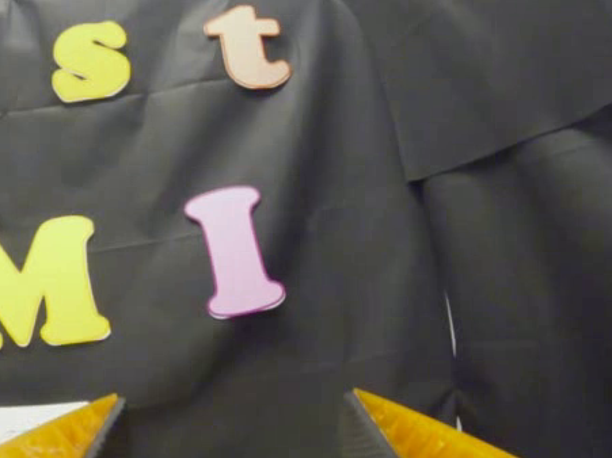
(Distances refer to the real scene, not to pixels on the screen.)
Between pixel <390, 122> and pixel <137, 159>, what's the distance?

About 61.2 centimetres.

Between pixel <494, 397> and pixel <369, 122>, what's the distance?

About 77.5 centimetres.

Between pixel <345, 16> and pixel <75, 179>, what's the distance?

About 87.2 centimetres.

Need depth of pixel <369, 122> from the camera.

About 102.7 centimetres.

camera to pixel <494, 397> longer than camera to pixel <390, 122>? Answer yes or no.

No.

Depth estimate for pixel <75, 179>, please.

About 81.1 centimetres.

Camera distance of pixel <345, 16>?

About 108.7 centimetres.

